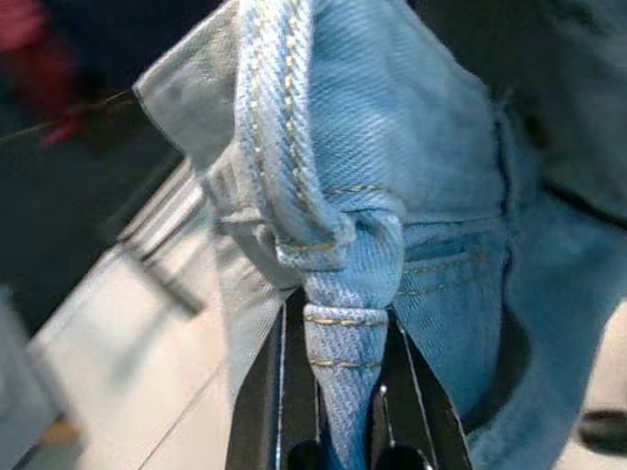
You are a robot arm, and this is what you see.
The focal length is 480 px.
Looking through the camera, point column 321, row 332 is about 7.3 cm away.
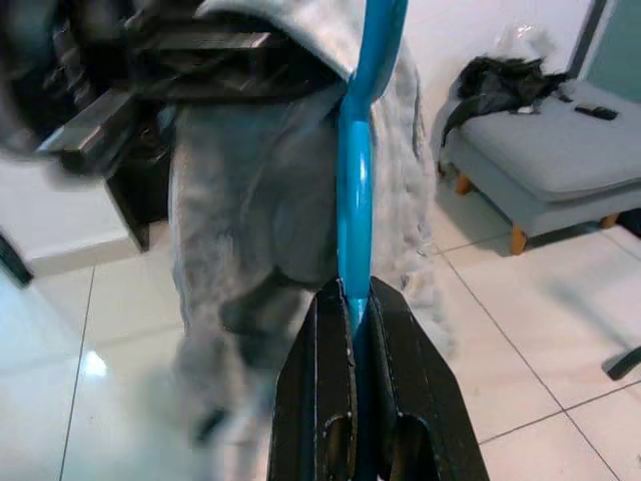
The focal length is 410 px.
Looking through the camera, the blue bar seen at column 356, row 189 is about 9.3 cm away.
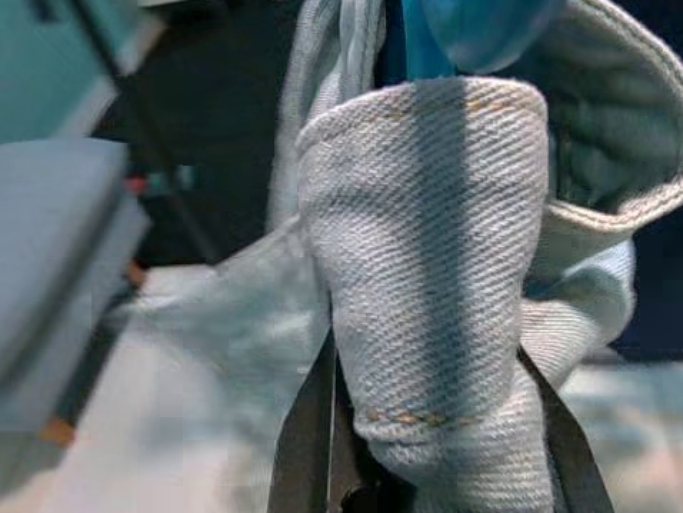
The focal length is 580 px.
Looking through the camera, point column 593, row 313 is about 10.1 cm away.
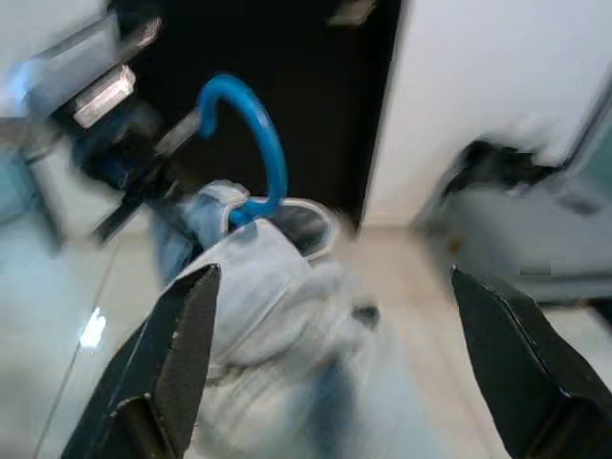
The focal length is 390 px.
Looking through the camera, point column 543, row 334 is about 7.6 cm away.
